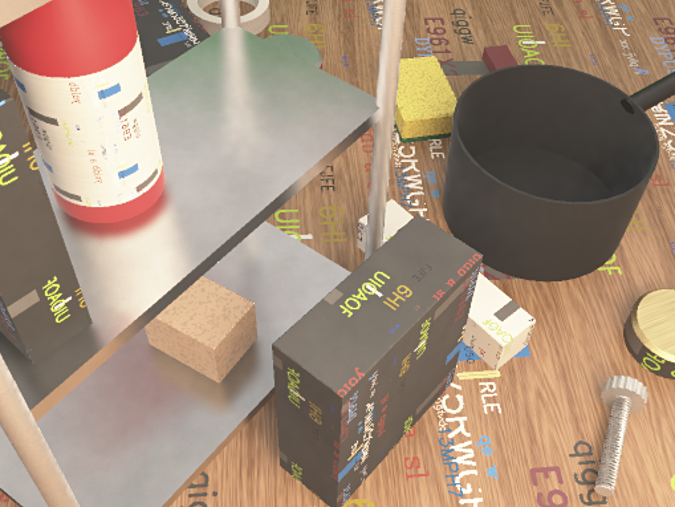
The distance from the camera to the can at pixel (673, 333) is seven hundred twenty-nine millimetres.
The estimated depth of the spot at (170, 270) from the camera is five hundred twelve millimetres.
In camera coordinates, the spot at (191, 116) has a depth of six hundred two millimetres.
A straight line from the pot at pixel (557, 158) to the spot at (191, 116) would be four hundred seventy-two millimetres long.
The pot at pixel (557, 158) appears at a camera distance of nine hundred eighteen millimetres.
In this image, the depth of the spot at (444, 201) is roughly eight hundred fifty-three millimetres.
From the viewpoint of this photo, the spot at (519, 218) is seven hundred fifty millimetres away.
